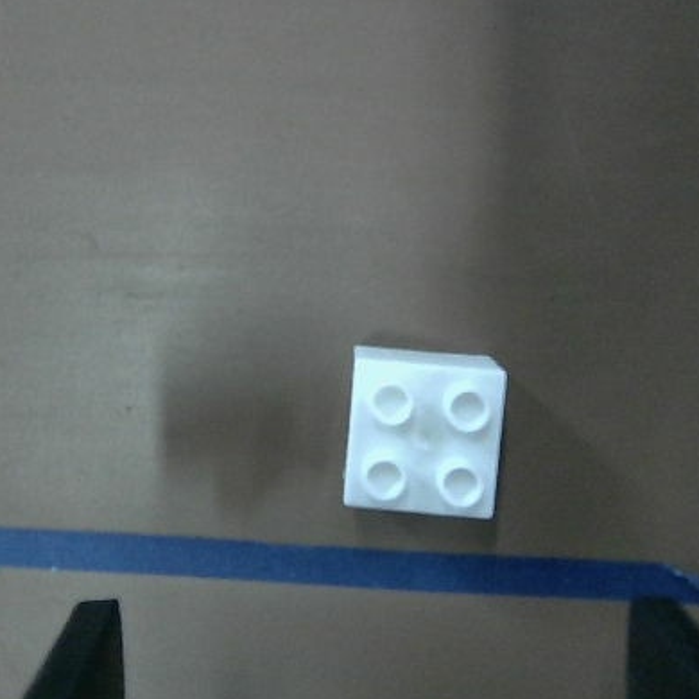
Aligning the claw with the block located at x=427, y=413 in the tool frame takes 1 cm to the right and 3 cm up.
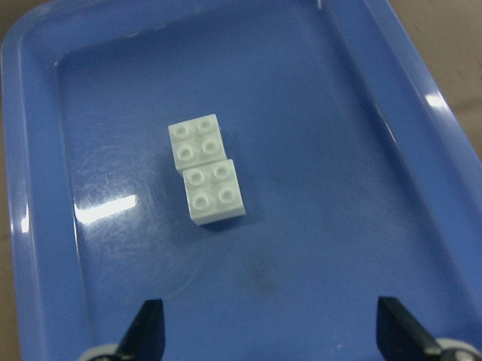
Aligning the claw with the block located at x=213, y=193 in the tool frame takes 3 cm to the left and 4 cm up.
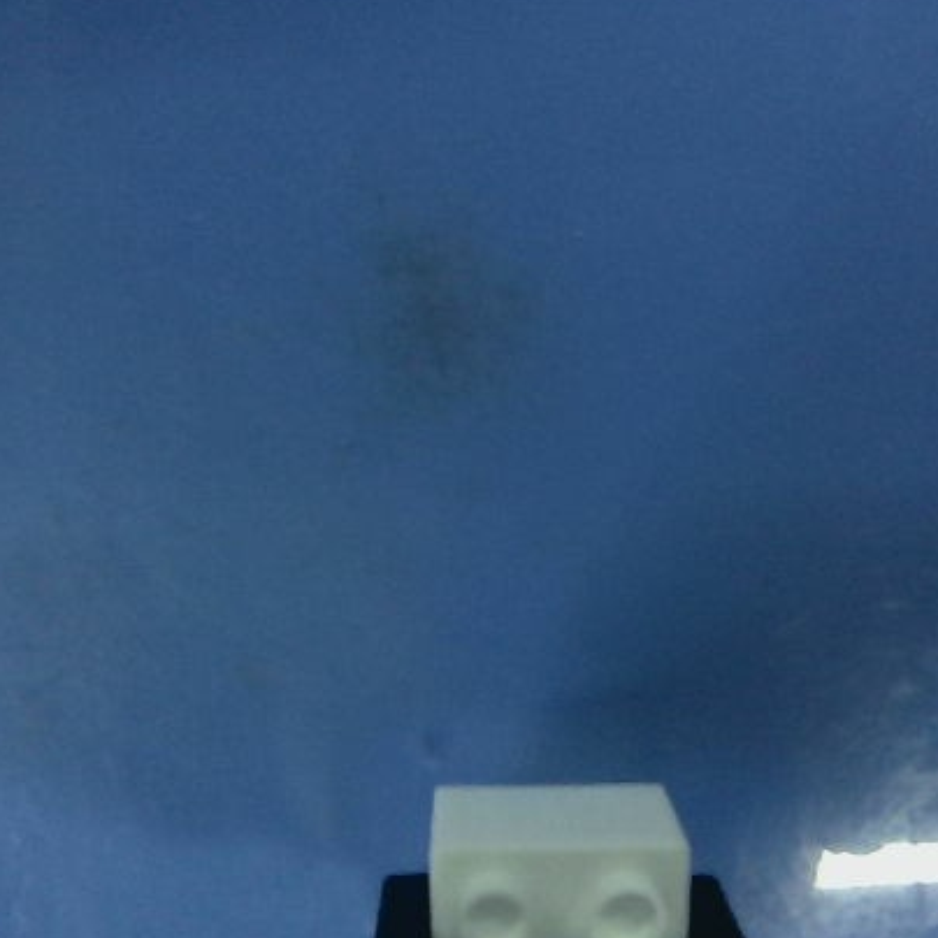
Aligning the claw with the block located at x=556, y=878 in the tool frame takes 0 cm to the left and 2 cm up.
